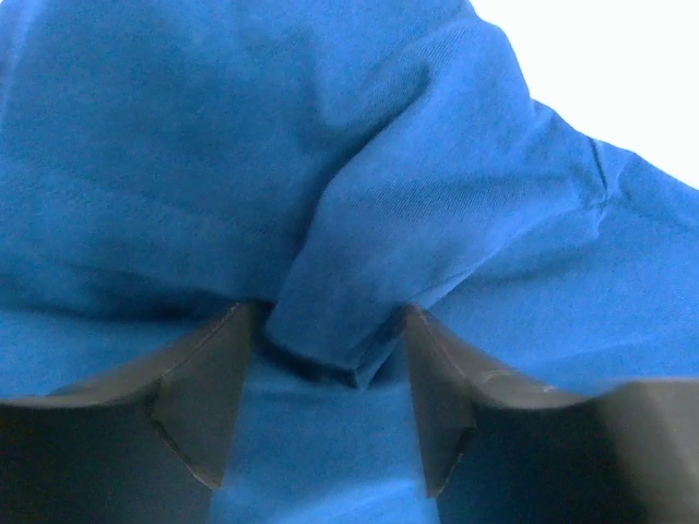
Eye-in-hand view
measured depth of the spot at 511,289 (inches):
6.1
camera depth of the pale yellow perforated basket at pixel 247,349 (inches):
no pale yellow perforated basket in view
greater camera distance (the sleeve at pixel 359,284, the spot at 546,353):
spot at 546,353
